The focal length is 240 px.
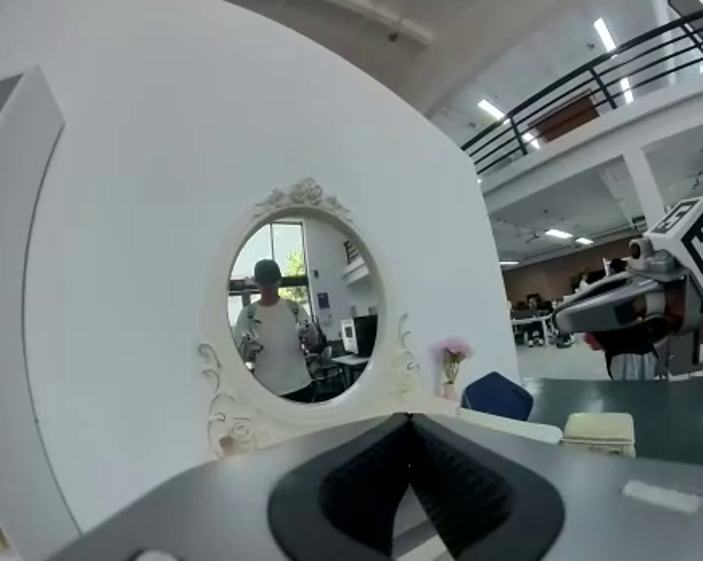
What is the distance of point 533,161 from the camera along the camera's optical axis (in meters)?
2.260

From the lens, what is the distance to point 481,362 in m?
0.952

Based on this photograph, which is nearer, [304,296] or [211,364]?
[211,364]

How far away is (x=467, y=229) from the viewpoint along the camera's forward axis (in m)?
1.085

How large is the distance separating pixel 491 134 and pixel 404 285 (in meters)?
3.649

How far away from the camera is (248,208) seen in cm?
66.4

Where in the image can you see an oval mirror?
(303,314)

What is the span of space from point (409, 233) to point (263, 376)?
685 millimetres

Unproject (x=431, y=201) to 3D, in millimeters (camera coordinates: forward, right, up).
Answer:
(1000, 340, 351)

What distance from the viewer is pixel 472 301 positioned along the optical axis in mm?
990

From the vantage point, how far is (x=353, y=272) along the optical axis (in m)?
0.797

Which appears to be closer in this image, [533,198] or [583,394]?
[583,394]

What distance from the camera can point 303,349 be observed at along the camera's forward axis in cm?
68.5

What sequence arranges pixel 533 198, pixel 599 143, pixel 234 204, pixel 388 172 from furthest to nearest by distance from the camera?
pixel 533 198 → pixel 599 143 → pixel 388 172 → pixel 234 204

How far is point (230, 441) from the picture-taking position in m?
0.506

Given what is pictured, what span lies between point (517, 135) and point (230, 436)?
3.782m

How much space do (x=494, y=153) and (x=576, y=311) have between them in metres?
3.683

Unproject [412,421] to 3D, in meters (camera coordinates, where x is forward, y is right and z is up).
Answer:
(0.092, 0.024, -0.061)
